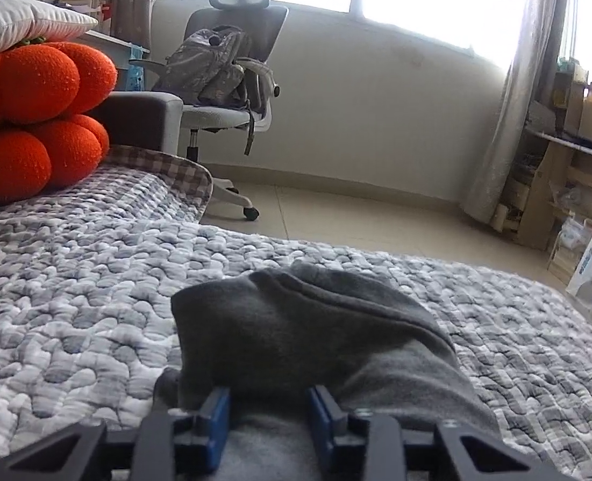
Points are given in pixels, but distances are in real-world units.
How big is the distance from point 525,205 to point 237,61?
1.808 metres

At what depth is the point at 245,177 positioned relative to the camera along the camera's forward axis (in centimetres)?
229.3

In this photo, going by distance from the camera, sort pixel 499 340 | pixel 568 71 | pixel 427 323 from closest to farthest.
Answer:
1. pixel 427 323
2. pixel 499 340
3. pixel 568 71

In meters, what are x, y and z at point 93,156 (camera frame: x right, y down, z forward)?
(-0.303, -0.139, 0.553)

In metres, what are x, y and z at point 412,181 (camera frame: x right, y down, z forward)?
(0.721, -0.378, 2.435)

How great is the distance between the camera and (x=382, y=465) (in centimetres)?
7.2

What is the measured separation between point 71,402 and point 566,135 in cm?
271.1

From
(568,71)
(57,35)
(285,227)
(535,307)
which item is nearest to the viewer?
(535,307)

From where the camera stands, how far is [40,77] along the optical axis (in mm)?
432

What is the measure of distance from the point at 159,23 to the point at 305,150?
1119 mm

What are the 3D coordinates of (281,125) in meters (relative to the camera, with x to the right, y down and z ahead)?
(-0.075, -0.665, 2.260)

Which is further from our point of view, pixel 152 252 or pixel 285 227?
pixel 285 227

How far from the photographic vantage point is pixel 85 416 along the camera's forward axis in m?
0.152

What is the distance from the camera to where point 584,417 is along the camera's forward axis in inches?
8.38

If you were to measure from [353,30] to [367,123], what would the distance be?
571 millimetres

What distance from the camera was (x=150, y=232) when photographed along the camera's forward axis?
35.5 centimetres

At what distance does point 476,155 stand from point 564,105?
0.774 m

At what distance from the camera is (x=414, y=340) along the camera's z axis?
174mm

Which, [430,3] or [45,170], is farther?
[430,3]

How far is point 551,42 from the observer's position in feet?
6.630

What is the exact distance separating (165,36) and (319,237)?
1389mm

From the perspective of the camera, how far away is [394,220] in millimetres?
2105

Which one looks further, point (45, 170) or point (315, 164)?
point (315, 164)
